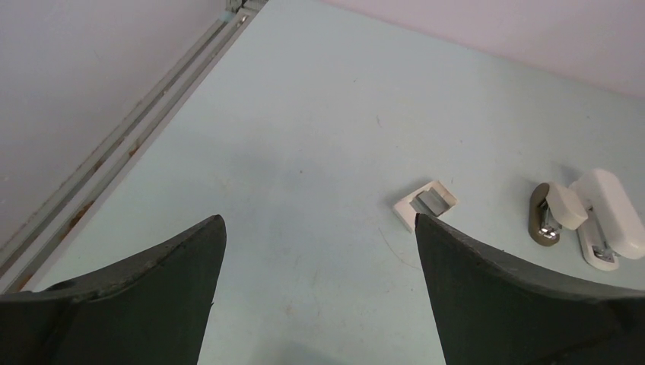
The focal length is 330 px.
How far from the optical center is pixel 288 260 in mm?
267

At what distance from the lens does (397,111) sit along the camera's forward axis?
39.7cm

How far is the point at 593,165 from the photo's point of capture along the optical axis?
15.84 inches

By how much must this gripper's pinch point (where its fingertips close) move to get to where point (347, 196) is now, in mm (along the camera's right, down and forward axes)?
(24, -5, 163)

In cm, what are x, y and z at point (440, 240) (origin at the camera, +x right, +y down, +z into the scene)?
(4.2, 2.1, 11.8)

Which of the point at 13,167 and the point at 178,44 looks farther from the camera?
the point at 178,44

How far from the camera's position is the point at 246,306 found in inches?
9.45

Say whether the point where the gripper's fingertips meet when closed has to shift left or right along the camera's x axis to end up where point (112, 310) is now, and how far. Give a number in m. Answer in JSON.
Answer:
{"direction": "left", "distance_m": 0.044}

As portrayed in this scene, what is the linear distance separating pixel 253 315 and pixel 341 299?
68mm

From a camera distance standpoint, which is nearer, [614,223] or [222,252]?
[222,252]

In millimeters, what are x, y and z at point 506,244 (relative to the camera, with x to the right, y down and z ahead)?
(176, 59, 312)

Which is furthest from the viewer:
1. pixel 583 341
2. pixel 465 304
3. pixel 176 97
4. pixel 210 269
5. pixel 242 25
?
pixel 242 25

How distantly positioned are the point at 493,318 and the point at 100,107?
39.1cm

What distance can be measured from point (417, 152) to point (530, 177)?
136 mm

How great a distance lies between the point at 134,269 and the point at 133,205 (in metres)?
0.215

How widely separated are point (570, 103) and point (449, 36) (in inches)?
7.97

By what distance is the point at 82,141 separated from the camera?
12.82 inches

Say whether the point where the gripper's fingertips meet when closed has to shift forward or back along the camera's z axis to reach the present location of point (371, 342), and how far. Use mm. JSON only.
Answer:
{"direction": "forward", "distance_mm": 91}

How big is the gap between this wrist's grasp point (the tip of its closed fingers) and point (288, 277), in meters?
0.125

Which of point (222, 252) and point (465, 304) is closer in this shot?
point (465, 304)

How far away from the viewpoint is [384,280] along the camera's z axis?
0.270 metres

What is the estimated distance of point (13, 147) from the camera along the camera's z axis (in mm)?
261

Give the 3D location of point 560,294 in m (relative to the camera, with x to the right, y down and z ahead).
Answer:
(0.044, 0.021, 0.060)

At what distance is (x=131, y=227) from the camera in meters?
0.259

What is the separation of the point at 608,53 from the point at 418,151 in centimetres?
36.4

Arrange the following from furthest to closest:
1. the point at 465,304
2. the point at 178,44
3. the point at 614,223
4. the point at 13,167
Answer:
1. the point at 178,44
2. the point at 614,223
3. the point at 13,167
4. the point at 465,304

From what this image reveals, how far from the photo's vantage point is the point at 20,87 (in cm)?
25.3
